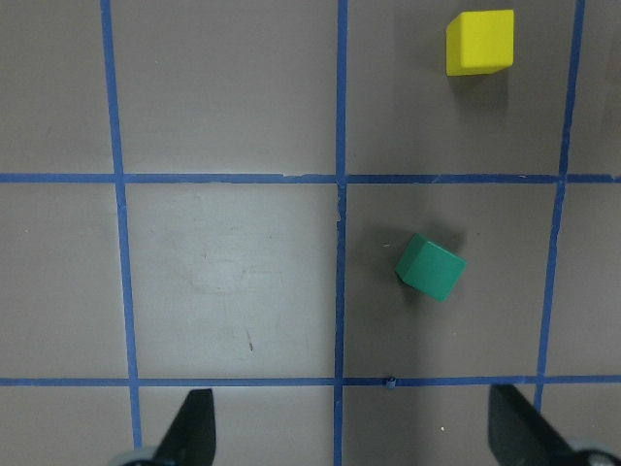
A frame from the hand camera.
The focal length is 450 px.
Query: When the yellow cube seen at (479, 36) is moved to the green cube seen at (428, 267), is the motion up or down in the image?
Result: down
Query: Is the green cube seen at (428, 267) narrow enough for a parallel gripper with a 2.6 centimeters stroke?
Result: No.
